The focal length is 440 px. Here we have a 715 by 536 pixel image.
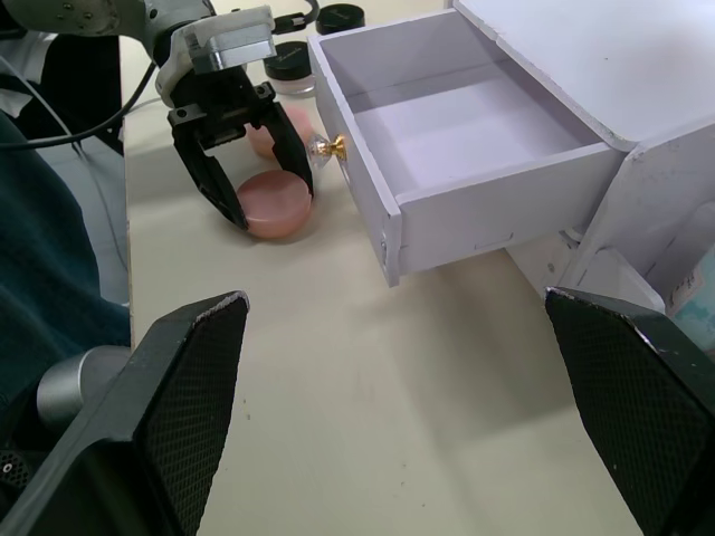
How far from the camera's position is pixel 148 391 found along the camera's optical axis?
0.060 meters

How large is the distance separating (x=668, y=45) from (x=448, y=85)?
0.372 feet

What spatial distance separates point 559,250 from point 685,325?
2.41 inches

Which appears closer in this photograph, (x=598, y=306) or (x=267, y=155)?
(x=598, y=306)

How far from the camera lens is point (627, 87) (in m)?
0.176

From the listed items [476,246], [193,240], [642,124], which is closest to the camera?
[642,124]

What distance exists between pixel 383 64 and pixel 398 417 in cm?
20.1

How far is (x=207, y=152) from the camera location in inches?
14.25

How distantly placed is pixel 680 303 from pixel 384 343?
14.1 centimetres

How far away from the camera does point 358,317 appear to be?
0.844 feet

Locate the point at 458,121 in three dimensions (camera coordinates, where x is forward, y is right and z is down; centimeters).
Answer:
(24.9, 5.7, -8.1)

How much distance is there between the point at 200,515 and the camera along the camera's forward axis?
0.234 ft

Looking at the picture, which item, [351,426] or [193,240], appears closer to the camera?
[351,426]

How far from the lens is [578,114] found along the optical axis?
0.174 metres

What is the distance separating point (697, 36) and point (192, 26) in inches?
9.51

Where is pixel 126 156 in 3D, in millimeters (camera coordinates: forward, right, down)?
(370, -196, -90)

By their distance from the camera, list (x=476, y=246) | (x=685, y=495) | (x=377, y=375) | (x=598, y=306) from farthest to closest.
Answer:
(x=377, y=375)
(x=476, y=246)
(x=598, y=306)
(x=685, y=495)

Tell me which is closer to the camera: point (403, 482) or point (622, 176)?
point (622, 176)

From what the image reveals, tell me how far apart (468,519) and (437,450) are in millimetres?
32

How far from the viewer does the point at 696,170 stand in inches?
7.02

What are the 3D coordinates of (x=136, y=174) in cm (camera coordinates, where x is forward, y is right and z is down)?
(35.3, -17.9, -7.1)

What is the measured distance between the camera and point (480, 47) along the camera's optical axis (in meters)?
0.266

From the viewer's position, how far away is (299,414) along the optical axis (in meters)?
0.225
